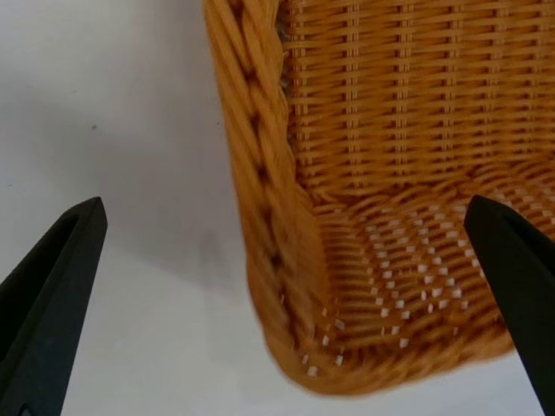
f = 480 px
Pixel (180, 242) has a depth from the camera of 8.6 inches.
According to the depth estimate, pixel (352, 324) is 7.0 inches from the camera.
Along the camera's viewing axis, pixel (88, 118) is 7.5 inches out.
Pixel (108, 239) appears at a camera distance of 8.2 inches.
